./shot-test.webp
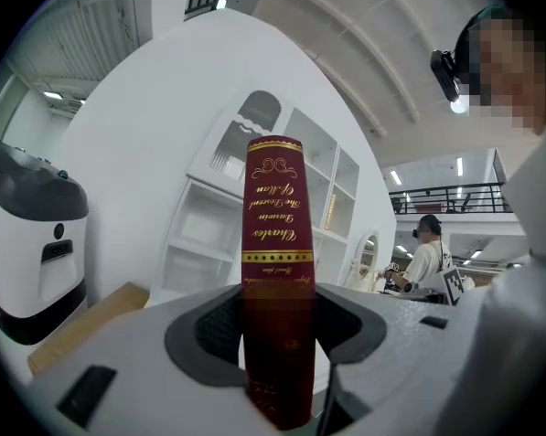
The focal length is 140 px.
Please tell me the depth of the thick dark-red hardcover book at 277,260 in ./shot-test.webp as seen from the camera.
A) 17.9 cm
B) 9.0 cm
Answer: B)
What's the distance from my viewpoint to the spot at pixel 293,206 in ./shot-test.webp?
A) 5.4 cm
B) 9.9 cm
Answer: B)
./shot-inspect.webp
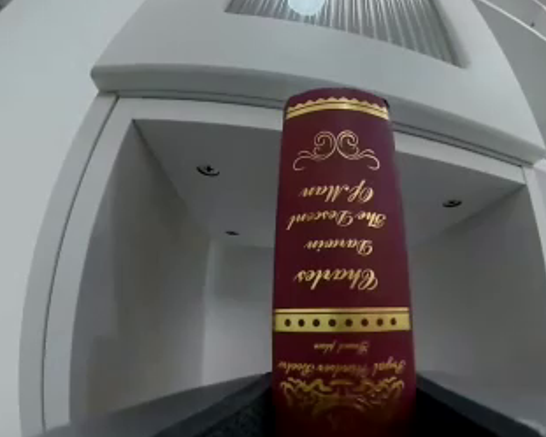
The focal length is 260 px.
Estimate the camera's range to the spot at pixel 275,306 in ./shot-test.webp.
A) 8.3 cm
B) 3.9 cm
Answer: A)
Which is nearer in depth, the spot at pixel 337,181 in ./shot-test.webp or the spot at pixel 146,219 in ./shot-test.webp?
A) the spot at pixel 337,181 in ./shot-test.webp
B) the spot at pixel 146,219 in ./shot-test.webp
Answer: B)
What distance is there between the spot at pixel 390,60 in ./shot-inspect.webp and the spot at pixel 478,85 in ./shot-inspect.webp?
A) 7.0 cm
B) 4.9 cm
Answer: A)
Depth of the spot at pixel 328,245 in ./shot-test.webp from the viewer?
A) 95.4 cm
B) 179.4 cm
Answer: A)
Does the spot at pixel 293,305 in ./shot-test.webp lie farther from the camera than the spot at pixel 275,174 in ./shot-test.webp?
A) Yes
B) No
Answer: B)
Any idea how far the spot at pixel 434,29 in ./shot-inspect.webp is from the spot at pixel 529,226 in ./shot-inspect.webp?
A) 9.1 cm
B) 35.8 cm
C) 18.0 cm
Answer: C)
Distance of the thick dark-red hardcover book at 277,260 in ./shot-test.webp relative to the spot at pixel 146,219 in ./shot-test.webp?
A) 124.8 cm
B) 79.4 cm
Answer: B)
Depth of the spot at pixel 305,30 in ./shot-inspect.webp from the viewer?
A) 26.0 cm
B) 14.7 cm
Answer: B)
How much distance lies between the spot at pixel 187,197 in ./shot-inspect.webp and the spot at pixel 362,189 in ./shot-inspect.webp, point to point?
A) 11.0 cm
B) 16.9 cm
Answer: B)
